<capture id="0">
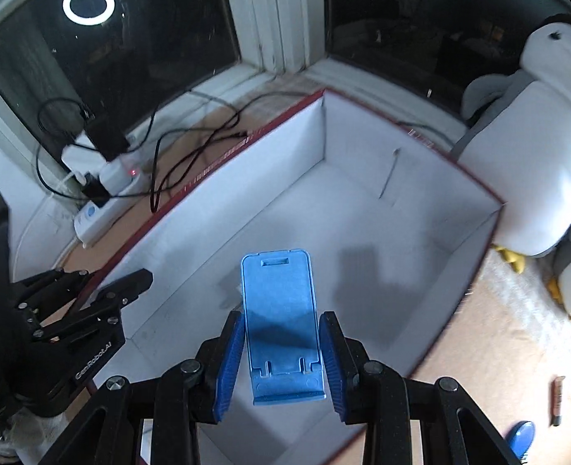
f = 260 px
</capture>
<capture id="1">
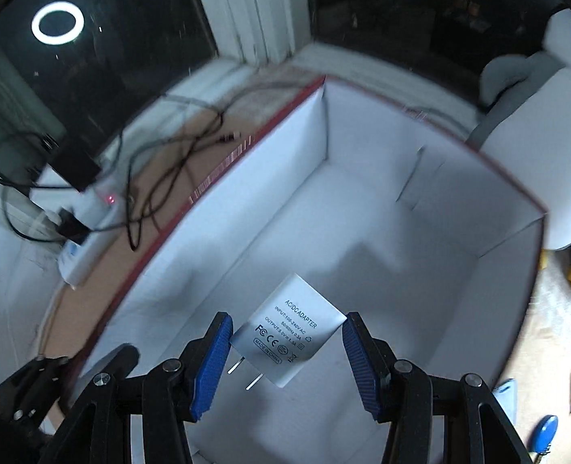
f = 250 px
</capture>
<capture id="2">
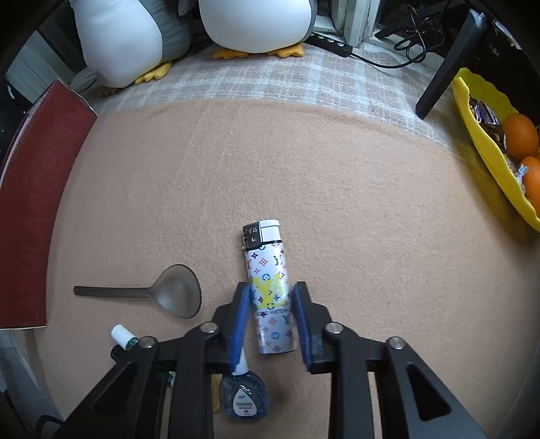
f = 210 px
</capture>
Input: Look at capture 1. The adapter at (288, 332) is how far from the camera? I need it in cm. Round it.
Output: 10 cm
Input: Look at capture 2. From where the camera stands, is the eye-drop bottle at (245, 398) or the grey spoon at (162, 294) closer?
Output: the eye-drop bottle
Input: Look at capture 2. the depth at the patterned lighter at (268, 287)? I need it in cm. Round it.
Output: 12 cm
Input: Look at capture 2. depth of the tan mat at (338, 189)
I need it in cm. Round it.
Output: 13 cm
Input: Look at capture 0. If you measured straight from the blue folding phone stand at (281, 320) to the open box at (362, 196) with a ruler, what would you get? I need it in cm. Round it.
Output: 19 cm
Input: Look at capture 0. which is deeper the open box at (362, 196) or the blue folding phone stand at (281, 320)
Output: the open box
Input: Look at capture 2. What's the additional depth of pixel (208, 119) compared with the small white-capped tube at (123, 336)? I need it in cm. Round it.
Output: 4 cm
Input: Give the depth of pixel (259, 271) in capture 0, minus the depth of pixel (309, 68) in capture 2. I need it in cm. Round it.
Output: -4 cm
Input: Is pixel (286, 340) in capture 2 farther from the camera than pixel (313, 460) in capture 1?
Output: no
